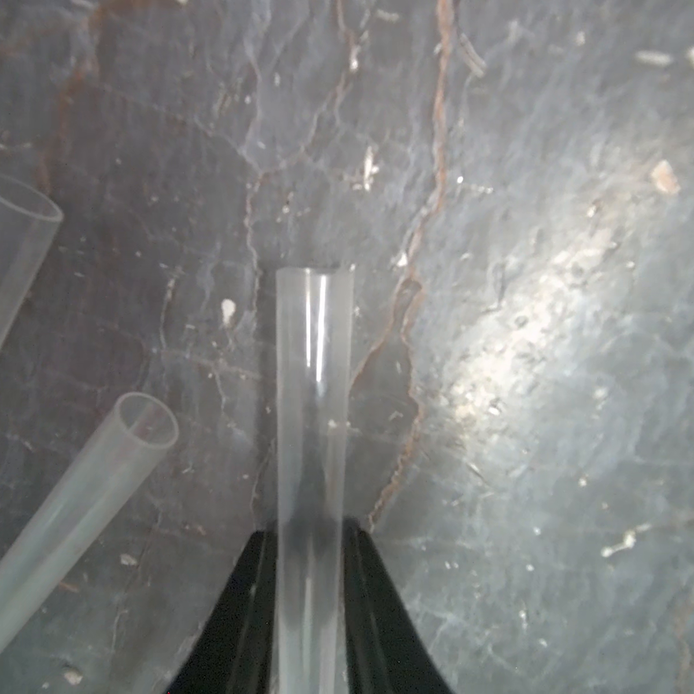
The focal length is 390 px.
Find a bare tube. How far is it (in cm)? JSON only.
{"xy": [135, 435], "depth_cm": 9.4}
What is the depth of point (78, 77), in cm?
7.7
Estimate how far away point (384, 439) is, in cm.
8.8
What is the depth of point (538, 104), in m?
0.07
